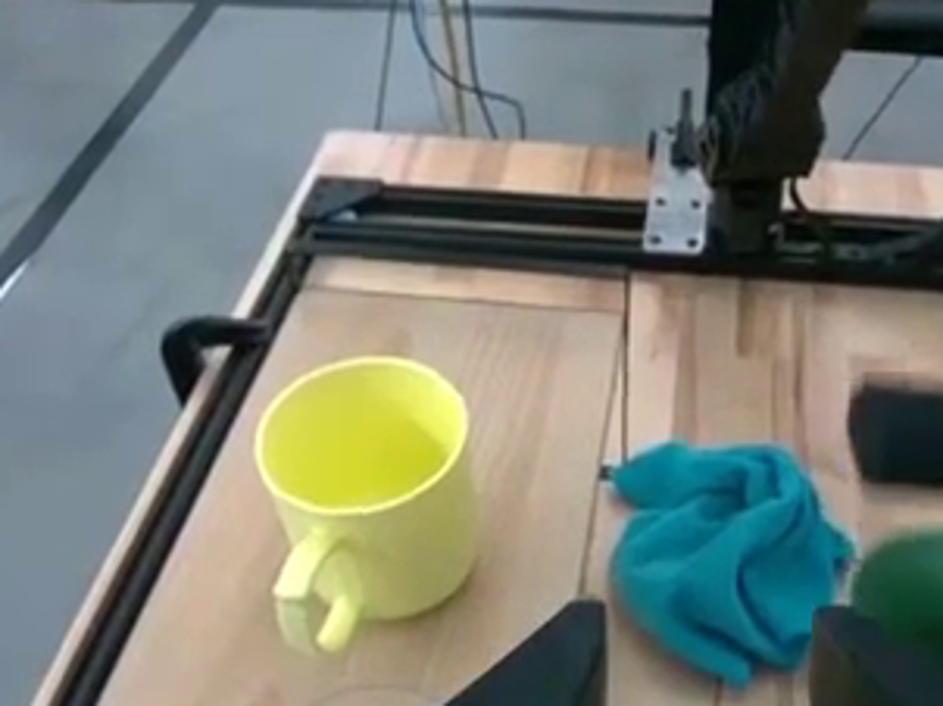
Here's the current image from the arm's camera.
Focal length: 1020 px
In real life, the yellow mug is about 0.112 metres long.
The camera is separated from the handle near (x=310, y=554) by 0.389 metres.
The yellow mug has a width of 0.075 metres.
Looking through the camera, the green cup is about 0.464 metres away.
